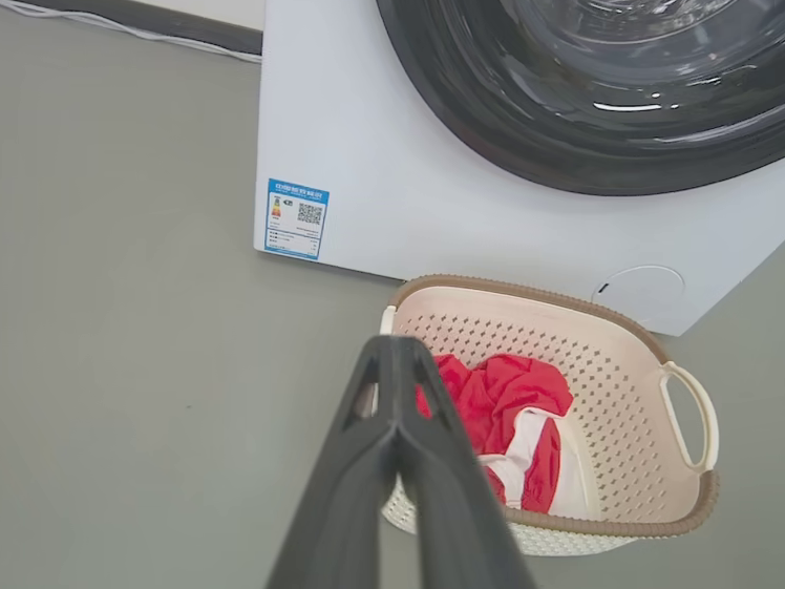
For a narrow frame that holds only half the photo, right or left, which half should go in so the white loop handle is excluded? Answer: left
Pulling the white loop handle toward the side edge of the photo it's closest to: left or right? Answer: right
